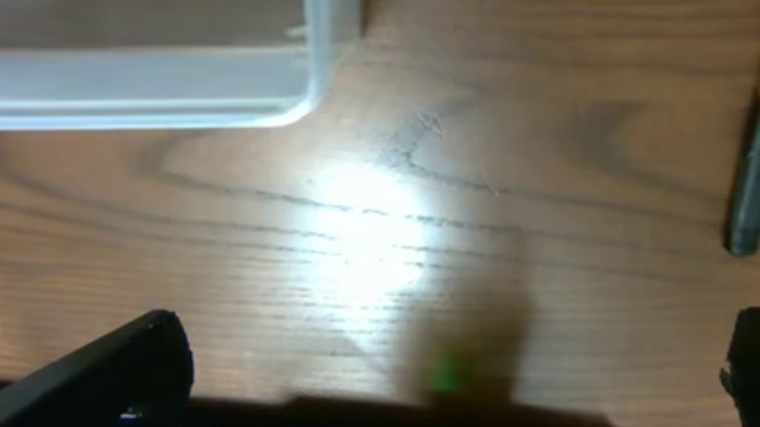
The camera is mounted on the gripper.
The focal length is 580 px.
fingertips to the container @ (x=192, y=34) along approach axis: 8.4 in
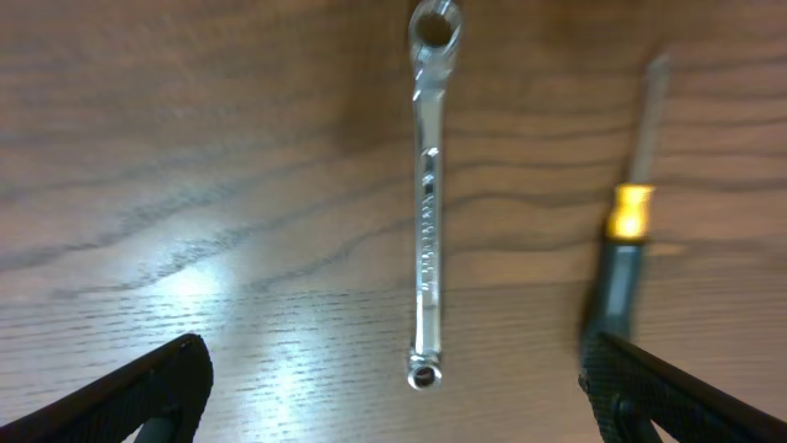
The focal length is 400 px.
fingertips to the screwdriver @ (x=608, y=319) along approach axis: 3.0 in
